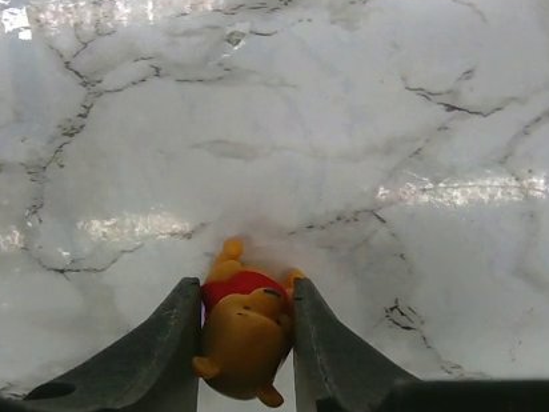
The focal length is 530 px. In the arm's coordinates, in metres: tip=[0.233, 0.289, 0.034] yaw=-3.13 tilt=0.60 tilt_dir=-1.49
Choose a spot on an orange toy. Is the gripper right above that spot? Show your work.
Orange toy: pixel (247, 334)
Spot straight below the gripper: (248, 291)
Error right in the picture ≈ 0.001 m
Error up in the picture ≈ -0.003 m
Picture right, in the arm's axes = (cos(yaw), sin(yaw)) = (cos(-3.13), sin(-3.13)) = (-1.000, -0.012)
Picture up, in the arm's axes = (-sin(yaw), cos(yaw)) = (0.012, -1.000)
Move = error right × picture right + error up × picture up = 0.001 × (-1.000, -0.012) + (-0.003) × (0.012, -1.000) = (-0.001, 0.003) m
Target = tip + move = (0.233, 0.289) + (-0.001, 0.003) = (0.232, 0.292) m
Distance to move = √((-0.001)² + 0.003²) = 0.003 m
Lined up (within 0.02 m)? 0.003 < 0.02, so yes
